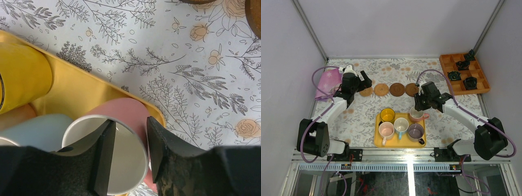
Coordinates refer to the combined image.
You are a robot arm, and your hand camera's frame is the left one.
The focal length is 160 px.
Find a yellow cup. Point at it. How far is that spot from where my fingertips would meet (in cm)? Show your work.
Where the fingertips would meet: at (131, 119), depth ~ 14.9 cm
Yellow cup: at (24, 78), depth ~ 19.2 cm
Ahead = object depth - fingertip depth = 19.2 - 14.9 = 4.3 cm
Right of the fingertips ~ -13.0 cm
Down from the fingertips ~ -4.5 cm
Distance = sqrt(ahead**2 + right**2 + down**2) = sqrt(4.3**2 + (-13.0)**2 + (-4.5)**2) = 14.4 cm
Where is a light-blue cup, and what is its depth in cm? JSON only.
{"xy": [37, 130], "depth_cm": 18.9}
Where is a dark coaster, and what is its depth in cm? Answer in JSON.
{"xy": [253, 12], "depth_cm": 17.1}
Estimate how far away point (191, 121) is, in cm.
22.6
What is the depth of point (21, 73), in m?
0.187
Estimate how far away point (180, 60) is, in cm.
20.8
